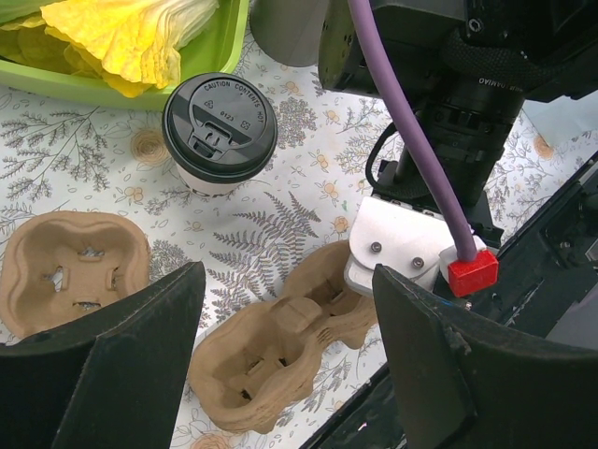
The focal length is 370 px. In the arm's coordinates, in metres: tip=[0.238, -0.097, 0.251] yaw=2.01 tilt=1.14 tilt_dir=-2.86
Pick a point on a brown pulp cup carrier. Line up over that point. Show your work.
Brown pulp cup carrier: pixel (256, 365)
Where the gripper would land: (216, 298)
Gap right in the picture: about 0.036 m
Gap up in the picture: about -0.061 m
Picture right, in the arm's axes = (cos(yaw), sin(yaw)) = (cos(2.01), sin(2.01)) = (-0.425, 0.905)
Picture up, in the arm's axes = (-sin(yaw), cos(yaw)) = (-0.905, -0.425)
Move = gap right * picture right + gap up * picture up = 0.036 * (-0.425, 0.905) + (-0.061) * (-0.905, -0.425) = (0.040, 0.059) m
Target = tip + move = (0.238, -0.097) + (0.040, 0.059) = (0.278, -0.038) m
Distance to move = sqrt(0.040^2 + 0.059^2) = 0.071 m
Lined up to begin with (within 0.02 m)? 0.071 >= 0.02, so no
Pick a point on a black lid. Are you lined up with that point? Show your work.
Black lid: pixel (219, 121)
Where the gripper would land: (216, 298)
Gap right in the picture: about -0.020 m
Gap up in the picture: about 0.127 m
Picture right, in the arm's axes = (cos(yaw), sin(yaw)) = (cos(2.01), sin(2.01)) = (-0.425, 0.905)
Picture up, in the arm's axes = (-sin(yaw), cos(yaw)) = (-0.905, -0.425)
Move = gap right * picture right + gap up * picture up = -0.020 * (-0.425, 0.905) + 0.127 * (-0.905, -0.425) = (-0.106, -0.072) m
Target = tip + move = (0.238, -0.097) + (-0.106, -0.072) = (0.132, -0.169) m
Distance to move = sqrt((-0.106)^2 + (-0.072)^2) = 0.128 m
Lined up (within 0.02 m)? 0.128 >= 0.02, so no
